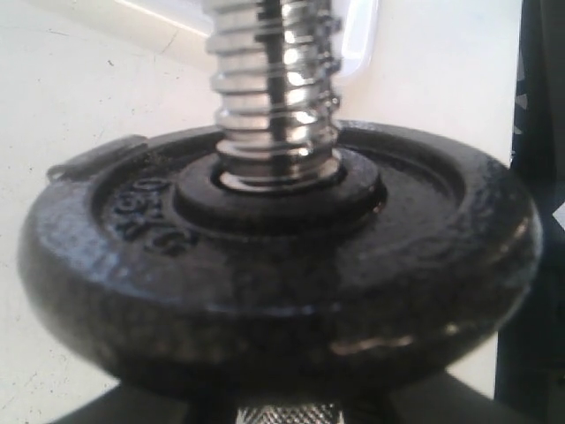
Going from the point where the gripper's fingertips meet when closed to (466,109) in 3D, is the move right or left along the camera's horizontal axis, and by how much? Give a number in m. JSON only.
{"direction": "right", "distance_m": 0.119}

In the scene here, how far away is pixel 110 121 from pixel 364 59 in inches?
5.80

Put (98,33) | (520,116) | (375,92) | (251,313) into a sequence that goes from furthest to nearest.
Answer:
1. (520,116)
2. (375,92)
3. (98,33)
4. (251,313)

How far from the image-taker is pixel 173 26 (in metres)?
0.223

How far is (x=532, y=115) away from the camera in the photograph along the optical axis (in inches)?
12.43

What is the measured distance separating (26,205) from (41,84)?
0.056 m

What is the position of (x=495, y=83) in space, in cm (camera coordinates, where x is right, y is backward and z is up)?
(14.6, -29.8, 7.4)

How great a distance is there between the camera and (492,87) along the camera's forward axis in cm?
29.6

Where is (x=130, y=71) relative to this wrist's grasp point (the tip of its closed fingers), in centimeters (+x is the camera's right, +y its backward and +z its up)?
(-7.5, -9.3, 9.0)

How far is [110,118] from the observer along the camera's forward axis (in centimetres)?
20.5

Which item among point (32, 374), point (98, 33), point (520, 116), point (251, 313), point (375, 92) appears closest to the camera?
point (251, 313)

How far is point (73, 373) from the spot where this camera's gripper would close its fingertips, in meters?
0.114

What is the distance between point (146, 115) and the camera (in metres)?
0.211

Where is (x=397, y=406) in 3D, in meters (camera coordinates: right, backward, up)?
(0.016, -0.061, -0.030)

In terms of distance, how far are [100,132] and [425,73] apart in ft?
0.647

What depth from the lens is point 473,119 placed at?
285 millimetres

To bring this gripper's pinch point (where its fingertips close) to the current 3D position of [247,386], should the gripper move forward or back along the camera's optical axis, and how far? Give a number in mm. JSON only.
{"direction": "back", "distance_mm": 62}

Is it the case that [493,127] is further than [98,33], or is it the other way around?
[493,127]

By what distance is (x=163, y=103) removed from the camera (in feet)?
0.708

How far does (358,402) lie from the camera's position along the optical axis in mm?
63

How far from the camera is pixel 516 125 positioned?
31.5 cm

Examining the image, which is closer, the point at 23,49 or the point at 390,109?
the point at 23,49

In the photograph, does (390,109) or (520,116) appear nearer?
(390,109)

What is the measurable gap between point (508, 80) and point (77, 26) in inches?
10.65

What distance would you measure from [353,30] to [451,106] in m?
0.081

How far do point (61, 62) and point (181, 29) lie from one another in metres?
0.060

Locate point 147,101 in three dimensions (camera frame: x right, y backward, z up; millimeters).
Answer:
(-65, -213, 44)
